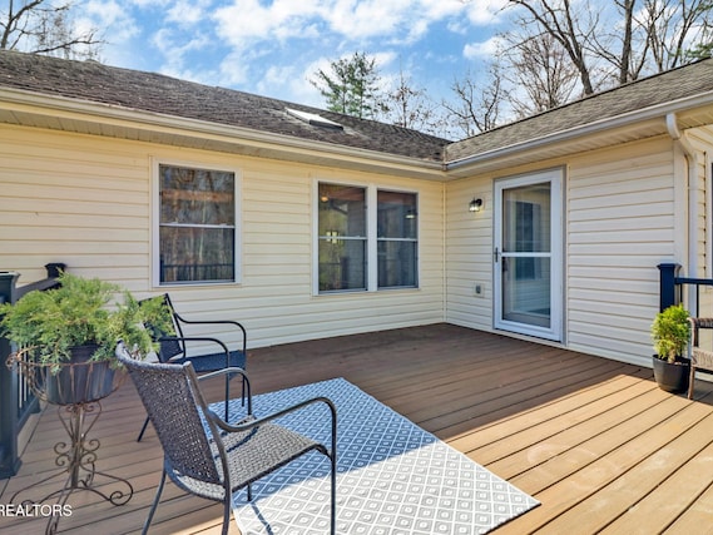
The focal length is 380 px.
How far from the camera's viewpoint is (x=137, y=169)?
164 inches

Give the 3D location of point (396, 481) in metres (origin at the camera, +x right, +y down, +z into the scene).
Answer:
(0.22, 1.17, 2.06)

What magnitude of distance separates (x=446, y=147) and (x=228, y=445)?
697 cm

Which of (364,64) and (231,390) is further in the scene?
(364,64)

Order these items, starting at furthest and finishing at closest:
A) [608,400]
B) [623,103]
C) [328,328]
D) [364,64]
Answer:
[364,64] > [328,328] > [623,103] > [608,400]

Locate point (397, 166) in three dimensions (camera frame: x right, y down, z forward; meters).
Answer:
(0.60, -1.47, 5.43)

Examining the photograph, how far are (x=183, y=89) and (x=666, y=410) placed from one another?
6.59 metres

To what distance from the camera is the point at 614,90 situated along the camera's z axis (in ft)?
17.2

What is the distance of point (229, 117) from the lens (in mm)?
4575

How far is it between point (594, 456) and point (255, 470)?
2.03 m

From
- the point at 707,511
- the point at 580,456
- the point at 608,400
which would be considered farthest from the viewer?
the point at 608,400

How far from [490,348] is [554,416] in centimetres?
200

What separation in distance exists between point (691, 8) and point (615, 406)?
11249 mm

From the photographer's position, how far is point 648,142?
3.98 m

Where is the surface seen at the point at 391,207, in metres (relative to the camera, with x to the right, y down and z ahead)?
(0.56, -0.97, 6.03)

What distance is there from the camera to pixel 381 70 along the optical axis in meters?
13.6

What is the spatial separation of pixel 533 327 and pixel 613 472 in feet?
10.8

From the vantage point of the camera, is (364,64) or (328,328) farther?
(364,64)

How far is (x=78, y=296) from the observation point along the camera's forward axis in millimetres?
1839

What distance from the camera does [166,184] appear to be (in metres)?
4.37

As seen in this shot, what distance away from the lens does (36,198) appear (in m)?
3.74

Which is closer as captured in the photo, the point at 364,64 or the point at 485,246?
the point at 485,246

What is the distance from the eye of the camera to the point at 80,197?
3.93 metres
